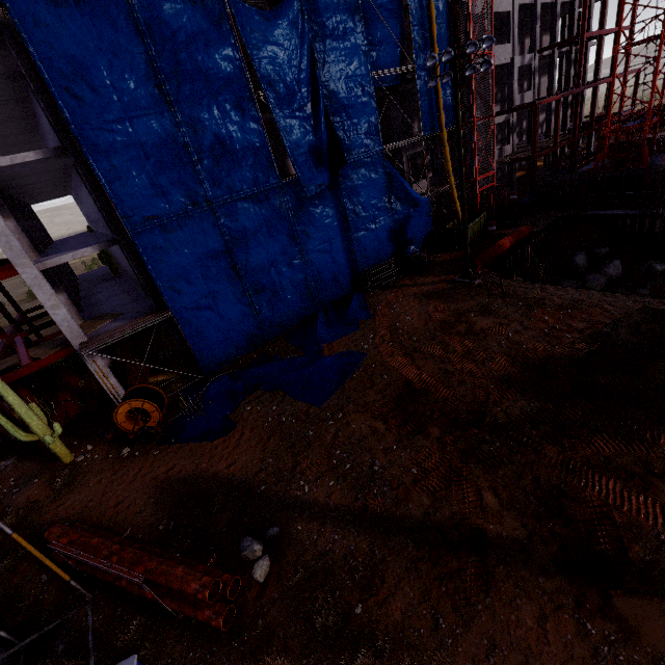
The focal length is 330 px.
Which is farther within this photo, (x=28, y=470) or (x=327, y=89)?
(x=327, y=89)

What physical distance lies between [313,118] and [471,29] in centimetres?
1396

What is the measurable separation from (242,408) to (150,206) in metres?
9.85

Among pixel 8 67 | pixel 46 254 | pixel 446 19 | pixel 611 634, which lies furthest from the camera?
pixel 446 19

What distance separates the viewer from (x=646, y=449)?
9.02 meters

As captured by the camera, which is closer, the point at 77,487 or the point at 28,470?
the point at 77,487

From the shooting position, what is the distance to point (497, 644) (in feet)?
21.1

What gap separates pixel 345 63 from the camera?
728 inches

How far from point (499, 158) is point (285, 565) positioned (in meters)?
37.7

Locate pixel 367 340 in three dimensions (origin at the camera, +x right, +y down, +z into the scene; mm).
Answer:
(1807, 405, 17266)

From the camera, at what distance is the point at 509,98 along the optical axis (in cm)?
3162

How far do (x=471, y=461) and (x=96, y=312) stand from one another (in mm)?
22608

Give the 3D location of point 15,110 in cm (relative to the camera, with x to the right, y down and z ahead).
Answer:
(-1911, -1335, 2002)

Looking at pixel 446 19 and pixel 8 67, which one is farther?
pixel 446 19

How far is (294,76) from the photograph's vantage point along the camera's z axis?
16766 mm

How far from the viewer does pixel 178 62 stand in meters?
14.0

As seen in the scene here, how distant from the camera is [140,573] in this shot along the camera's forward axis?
27.9 ft

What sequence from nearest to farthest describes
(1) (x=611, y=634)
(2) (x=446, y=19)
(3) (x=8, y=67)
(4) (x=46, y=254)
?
1. (1) (x=611, y=634)
2. (3) (x=8, y=67)
3. (4) (x=46, y=254)
4. (2) (x=446, y=19)

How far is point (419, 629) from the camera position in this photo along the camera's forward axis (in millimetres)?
6914

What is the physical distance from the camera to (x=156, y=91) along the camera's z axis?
13812 mm

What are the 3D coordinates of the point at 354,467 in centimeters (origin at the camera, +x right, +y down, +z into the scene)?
(73, 438, 1081)

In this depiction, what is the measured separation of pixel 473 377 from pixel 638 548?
6.55 m

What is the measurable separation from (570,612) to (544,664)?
1.11 m
